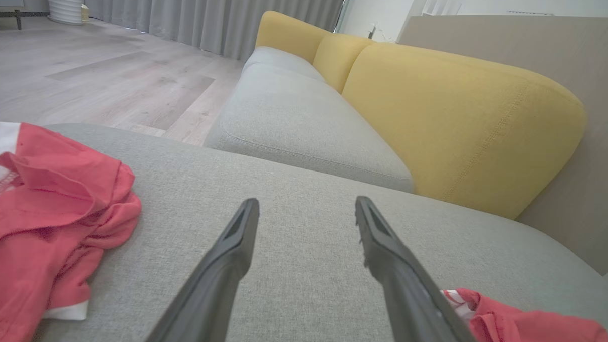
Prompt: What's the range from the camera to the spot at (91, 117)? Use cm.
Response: 105.4 cm

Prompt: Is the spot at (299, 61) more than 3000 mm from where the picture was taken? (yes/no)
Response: no

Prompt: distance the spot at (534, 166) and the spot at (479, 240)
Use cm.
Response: 39.5 cm

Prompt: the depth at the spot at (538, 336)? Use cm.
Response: 18.8 cm

